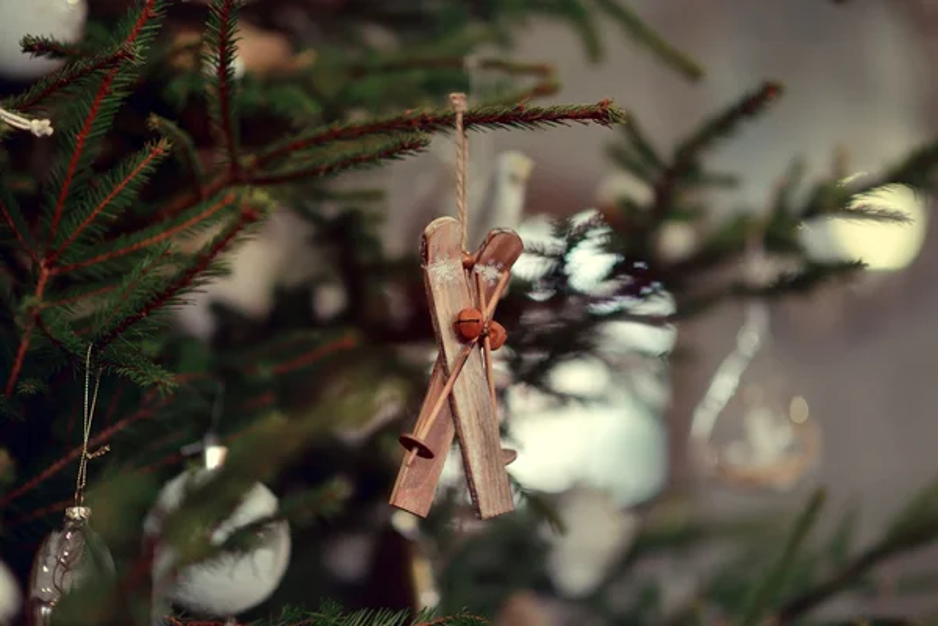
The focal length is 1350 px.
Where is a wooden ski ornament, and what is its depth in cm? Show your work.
Pixel: (438, 406)
Endpoints: (410, 512), (504, 230)
Size in pixels = sqrt((504 - 410)**2 + (512 - 230)**2) = 297 px
Actual size ~ 9.7 cm
Depth = focal length * actual size / size in pixels = 1350 * 9.7 / 297 = 44.1 cm
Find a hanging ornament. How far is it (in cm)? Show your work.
Pixel: (460, 357)
Endpoints: (463, 94), (476, 514)
Size in pixels = sqrt((476 - 463)**2 + (514 - 94)**2) = 420 px
Actual size ~ 13.9 cm
Depth = focal length * actual size / size in pixels = 1350 * 13.9 / 420 = 44.7 cm
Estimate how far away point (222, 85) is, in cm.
46.3
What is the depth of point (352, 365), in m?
0.64
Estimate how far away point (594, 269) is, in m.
0.53
